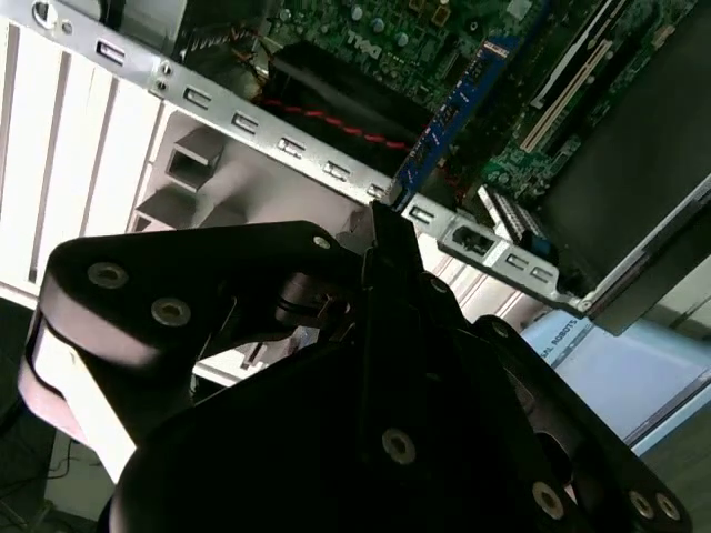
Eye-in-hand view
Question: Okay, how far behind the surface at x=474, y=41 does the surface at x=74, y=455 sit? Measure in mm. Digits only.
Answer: 1444

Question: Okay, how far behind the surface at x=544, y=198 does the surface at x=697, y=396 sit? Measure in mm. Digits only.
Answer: 92

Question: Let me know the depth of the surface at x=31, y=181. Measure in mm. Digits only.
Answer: 394

